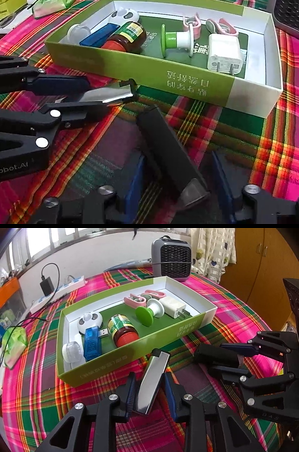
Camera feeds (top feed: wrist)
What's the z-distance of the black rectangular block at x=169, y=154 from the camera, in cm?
10.6 centimeters
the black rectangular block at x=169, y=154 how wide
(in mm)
18 millimeters
